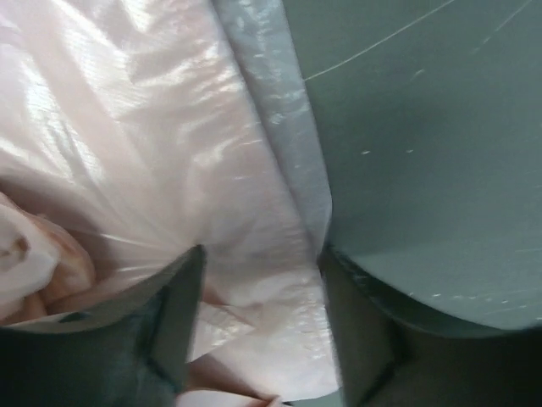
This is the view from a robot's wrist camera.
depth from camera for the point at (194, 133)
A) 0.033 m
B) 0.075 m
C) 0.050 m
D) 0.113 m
D)
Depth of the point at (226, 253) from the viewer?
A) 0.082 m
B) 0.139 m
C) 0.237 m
B)
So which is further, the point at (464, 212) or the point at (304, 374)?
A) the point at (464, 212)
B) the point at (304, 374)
B)
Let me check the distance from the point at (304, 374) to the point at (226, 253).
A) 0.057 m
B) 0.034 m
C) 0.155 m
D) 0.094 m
D)
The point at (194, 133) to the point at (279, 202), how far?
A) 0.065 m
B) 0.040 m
B)
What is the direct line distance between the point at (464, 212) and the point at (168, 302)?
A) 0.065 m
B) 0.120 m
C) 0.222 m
B)
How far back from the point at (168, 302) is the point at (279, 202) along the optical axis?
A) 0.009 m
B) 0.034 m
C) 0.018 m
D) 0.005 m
B)
